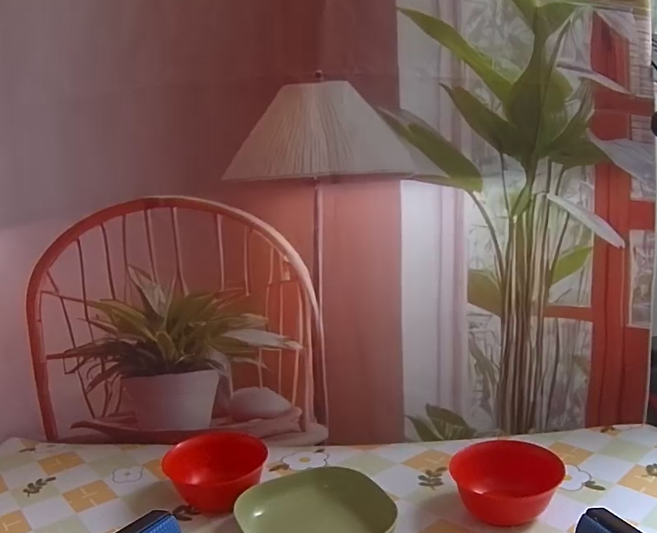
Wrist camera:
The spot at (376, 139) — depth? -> 78.3 centimeters.
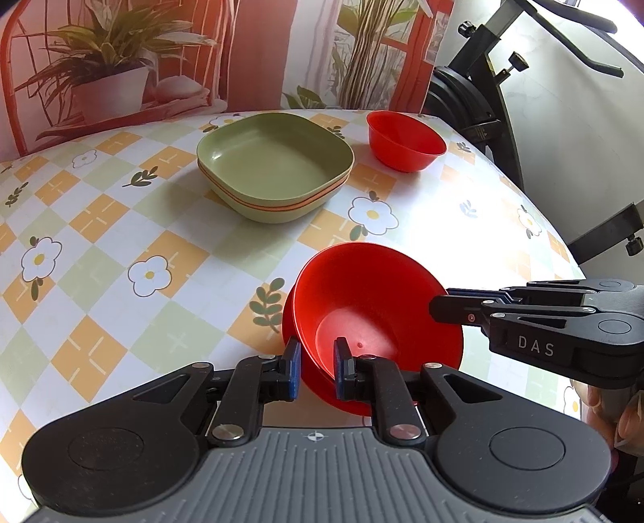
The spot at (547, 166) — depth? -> 76.0 centimeters.
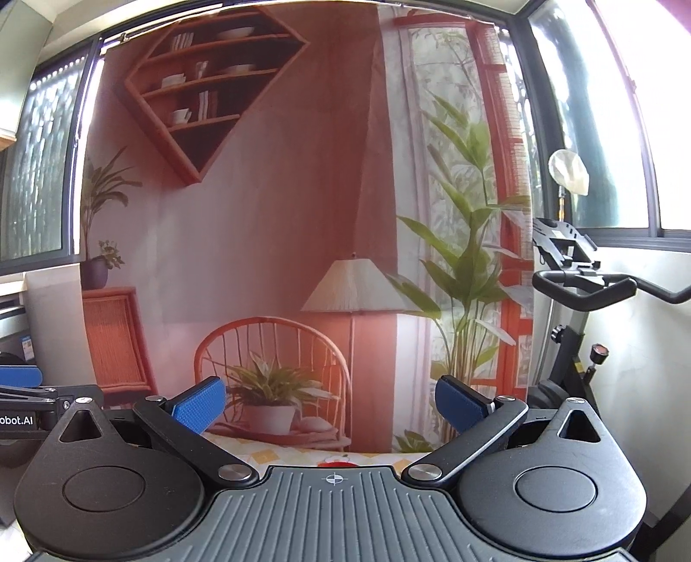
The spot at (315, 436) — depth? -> 84.4 centimeters.
